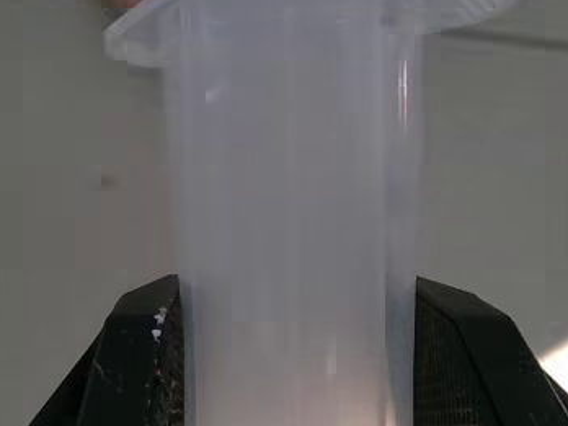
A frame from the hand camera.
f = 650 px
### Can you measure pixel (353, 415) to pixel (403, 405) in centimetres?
1.0 cm

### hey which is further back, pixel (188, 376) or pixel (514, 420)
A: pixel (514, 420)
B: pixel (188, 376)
B: pixel (188, 376)

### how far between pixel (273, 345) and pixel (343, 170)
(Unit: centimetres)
2.5 cm

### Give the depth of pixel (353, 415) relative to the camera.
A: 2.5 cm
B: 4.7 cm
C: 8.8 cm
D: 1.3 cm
C: 8.8 cm

